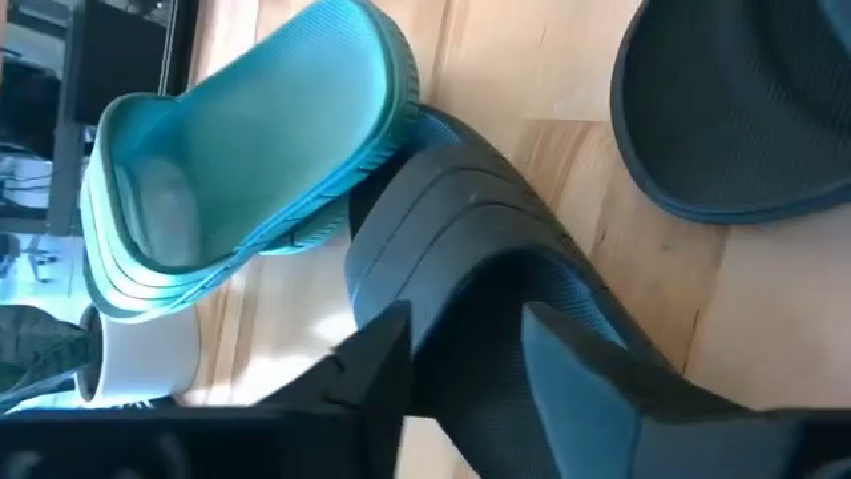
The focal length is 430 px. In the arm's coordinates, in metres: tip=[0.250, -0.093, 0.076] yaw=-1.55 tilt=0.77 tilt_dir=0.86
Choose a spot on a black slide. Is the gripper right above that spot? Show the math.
Black slide: at (731, 81)
Spot straight below the gripper: (593, 310)
Gap right in the image: about 0.061 m
Gap up in the image: about 0.080 m
Image right, in the arm's axes = (cos(yaw), sin(yaw)) = (cos(-1.55), sin(-1.55)) = (0.021, -1.000)
Image up, in the arm's axes = (-sin(yaw), cos(yaw)) = (1.000, 0.021)
Move = gap right * image right + gap up * image up = 0.061 * (0.021, -1.000) + 0.080 * (1.000, 0.021) = (0.081, -0.059) m
New position = tip + move = (0.250, -0.093) + (0.081, -0.059) = (0.331, -0.152) m
Distance to move = sqrt(0.081^2 + (-0.059)^2) = 0.100 m
Lined up (within 0.02 m)? 0.100 >= 0.02, so no
